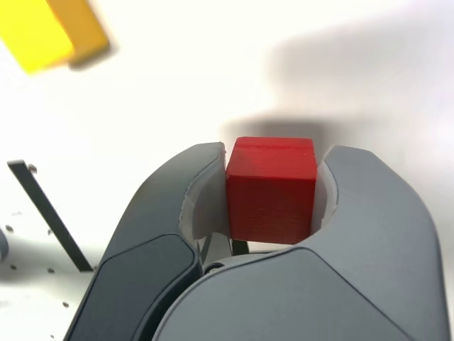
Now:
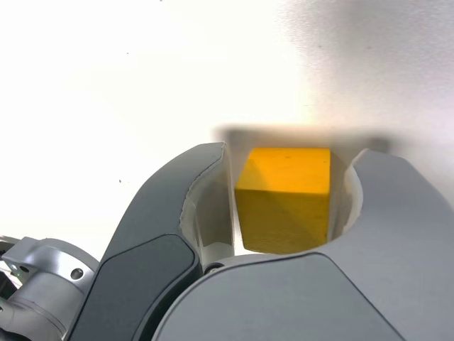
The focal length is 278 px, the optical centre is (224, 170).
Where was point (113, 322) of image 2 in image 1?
on the gripper
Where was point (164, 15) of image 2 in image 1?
out of view
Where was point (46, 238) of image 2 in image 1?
out of view
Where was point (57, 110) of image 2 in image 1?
out of view
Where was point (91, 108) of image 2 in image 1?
out of view
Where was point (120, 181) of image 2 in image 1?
out of view
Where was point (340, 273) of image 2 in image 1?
on the gripper
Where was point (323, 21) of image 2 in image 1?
out of view
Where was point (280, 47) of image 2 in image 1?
out of view
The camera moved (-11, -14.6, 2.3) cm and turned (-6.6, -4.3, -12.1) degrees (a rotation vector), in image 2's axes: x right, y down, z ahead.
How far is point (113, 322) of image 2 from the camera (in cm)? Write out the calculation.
Same point in image 1: it moves with the camera, so can't triangulate
Depth: about 5.7 cm
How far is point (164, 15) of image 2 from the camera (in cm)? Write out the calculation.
Same point in image 1: out of view, so can't triangulate
Depth: about 13.0 cm
